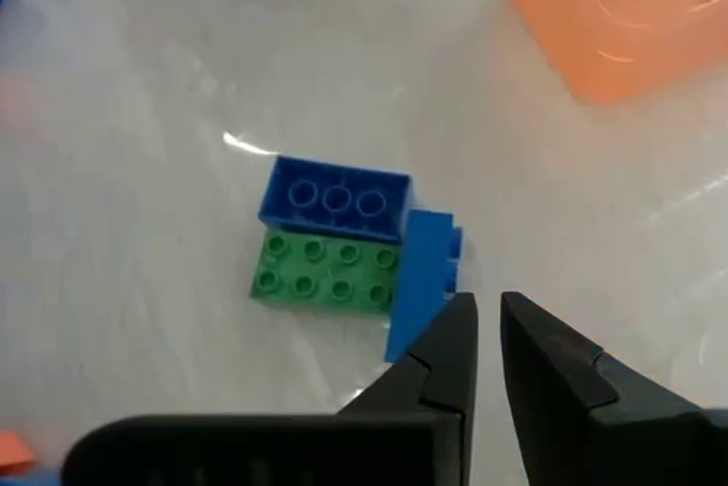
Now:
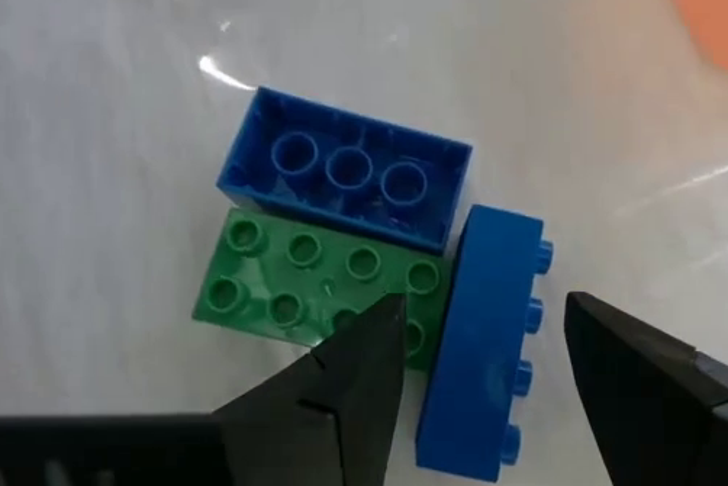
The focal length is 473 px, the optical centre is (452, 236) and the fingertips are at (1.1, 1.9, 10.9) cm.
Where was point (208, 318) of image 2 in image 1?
[259, 296]
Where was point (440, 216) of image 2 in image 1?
[393, 220]
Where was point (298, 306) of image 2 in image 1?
[311, 283]
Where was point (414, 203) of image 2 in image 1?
[377, 214]
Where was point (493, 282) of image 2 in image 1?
[426, 250]
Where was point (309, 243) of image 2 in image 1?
[315, 245]
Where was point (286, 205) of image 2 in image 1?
[300, 224]
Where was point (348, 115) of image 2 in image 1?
[333, 166]
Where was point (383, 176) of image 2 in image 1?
[357, 200]
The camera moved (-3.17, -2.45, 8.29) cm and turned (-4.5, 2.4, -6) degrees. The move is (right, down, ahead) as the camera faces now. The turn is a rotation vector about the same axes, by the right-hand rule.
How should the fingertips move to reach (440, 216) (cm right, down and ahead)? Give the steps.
Match in image 1: (393, 220)
Lens distortion: small
With the camera's turn undone = (393, 220) rotated by (4.5, -2.4, 6) degrees = (376, 175)
Disparity in x = 376 - 440 = -64 px
Pixels from centre = 376 - 452 = -76 px
Depth = (focal length · move right - pixels from centre · move ahead) / disparity = (473 · (-3.17) - (-76) · 8.29) / (-64) = (-1499.41 - (-630.04)) / (-64) = -869.37 / (-64) = 13.6 cm
Right of the camera = (x - centre x) · depth / focal length = (440 - 452) · 13.6 / 473 = -0.3 cm
Down from the camera = (y - centre y) · depth / focal length = (216 - 236) · 13.6 / 473 = -0.6 cm
From the fingertips = (right, down, depth) - fingertips = (-0.3, -0.6, 13.6) - (1.1, 1.9, 10.9) = (-1.4, -2.5, 2.7) cm
Between the fingers? no
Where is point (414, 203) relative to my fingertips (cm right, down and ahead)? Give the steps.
Match in image 1: (377, 214)
Lens distortion: small
With the camera's turn undone = (377, 214) rotated by (4.5, -2.4, 6) degrees = (361, 167)
Disparity in x = 361 - 414 = -53 px
Pixels from centre = 361 - 452 = -91 px
Depth = (focal length · move right - pixels from centre · move ahead) / disparity = (473 · (-3.17) - (-91) · 8.29) / (-53) = (-1499.41 - (-754.39)) / (-53) = -745.02 / (-53) = 14.1 cm
Right of the camera = (x - centre x) · depth / focal length = (414 - 452) · 14.1 / 473 = -1.1 cm
Down from the camera = (y - centre y) · depth / focal length = (203 - 236) · 14.1 / 473 = -1.0 cm
From the fingertips = (right, down, depth) - fingertips = (-1.1, -1.0, 14.1) - (1.1, 1.9, 10.9) = (-2.2, -2.9, 3.2) cm
Between the fingers? no
